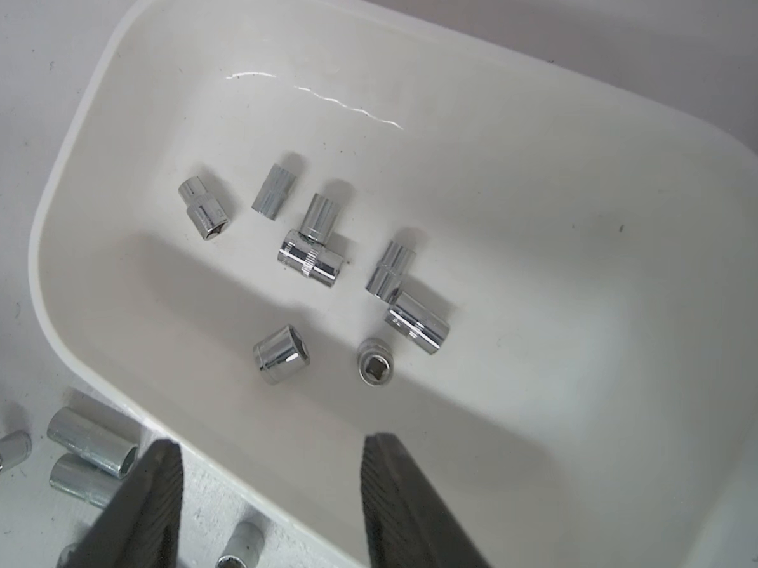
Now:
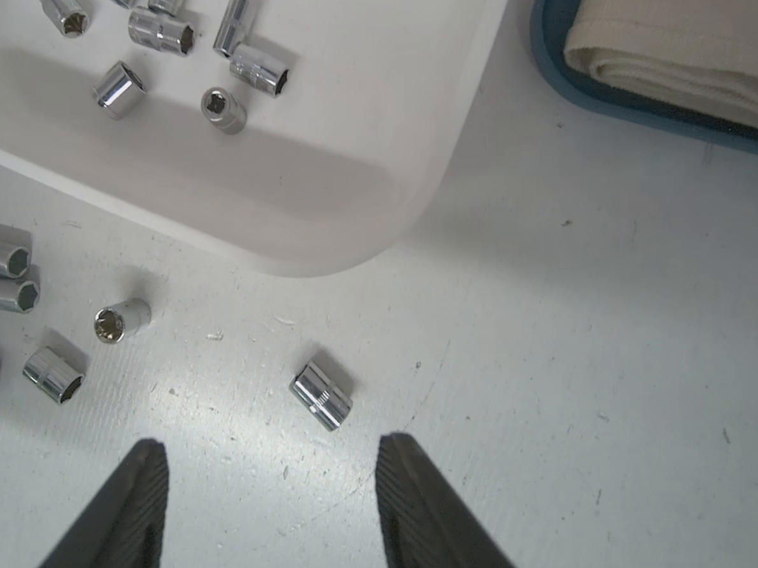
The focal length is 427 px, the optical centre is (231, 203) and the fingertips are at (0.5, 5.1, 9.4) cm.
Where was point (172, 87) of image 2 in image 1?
[314, 314]
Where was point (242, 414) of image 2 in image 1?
out of view
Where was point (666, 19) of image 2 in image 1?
out of view
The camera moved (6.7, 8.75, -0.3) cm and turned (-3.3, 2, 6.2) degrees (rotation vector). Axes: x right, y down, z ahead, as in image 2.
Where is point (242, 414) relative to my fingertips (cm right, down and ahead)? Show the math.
In image 1: out of view, so can't triangulate
Depth ≈ 20.6 cm
Right of the camera ≈ 0.5 cm
Down from the camera ≈ 9.5 cm
Offset = (right, down, depth) − fingertips = (0.5, 9.5, 20.6) − (0.5, 5.1, 9.4) = (0.0, 4.4, 11.2) cm
Would the fingertips close on that exact spot? no
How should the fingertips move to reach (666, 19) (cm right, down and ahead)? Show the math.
In image 1: out of view, so can't triangulate
Depth ≈ 15.5 cm
Right of the camera ≈ 15.8 cm
Down from the camera ≈ -6.3 cm
Offset = (right, down, depth) − fingertips = (15.8, -6.3, 15.5) − (0.5, 5.1, 9.4) = (15.3, -11.4, 6.1) cm
Would the fingertips close on that exact spot? no
